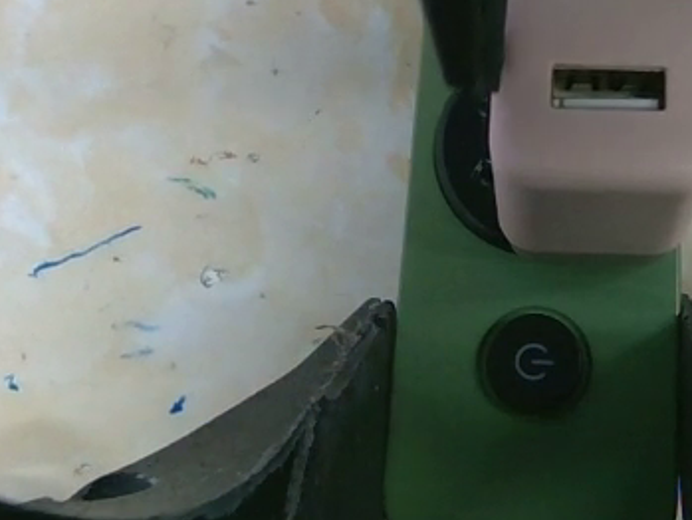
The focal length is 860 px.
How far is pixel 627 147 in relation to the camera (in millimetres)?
86

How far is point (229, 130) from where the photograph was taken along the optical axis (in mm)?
188

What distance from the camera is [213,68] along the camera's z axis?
19.3cm

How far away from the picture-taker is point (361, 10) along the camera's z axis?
7.29 inches

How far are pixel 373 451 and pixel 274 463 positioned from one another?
0.032 metres

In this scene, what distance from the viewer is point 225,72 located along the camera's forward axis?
192mm

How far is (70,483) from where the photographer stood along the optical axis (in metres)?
0.183

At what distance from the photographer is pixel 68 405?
0.186m

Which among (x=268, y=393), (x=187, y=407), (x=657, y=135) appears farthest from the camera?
(x=187, y=407)

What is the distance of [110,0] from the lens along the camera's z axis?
20.3cm

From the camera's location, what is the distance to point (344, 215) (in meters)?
0.177

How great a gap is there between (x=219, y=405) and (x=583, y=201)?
0.342 ft

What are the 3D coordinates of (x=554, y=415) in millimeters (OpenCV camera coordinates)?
(31, 24, 128)

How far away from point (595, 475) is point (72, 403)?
0.108m

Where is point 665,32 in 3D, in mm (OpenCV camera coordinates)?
(34, -24, 86)

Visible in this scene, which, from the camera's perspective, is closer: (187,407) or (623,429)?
(623,429)

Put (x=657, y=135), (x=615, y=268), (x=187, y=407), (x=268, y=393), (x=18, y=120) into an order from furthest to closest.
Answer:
1. (x=18, y=120)
2. (x=187, y=407)
3. (x=615, y=268)
4. (x=268, y=393)
5. (x=657, y=135)

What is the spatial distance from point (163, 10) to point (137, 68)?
1.4 centimetres

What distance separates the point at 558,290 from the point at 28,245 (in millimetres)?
118

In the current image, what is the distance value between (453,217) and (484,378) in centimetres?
2.5

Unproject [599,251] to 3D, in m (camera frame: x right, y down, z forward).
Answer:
(0.034, -0.001, 0.112)

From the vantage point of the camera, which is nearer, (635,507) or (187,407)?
(635,507)

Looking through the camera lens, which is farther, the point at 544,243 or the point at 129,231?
the point at 129,231
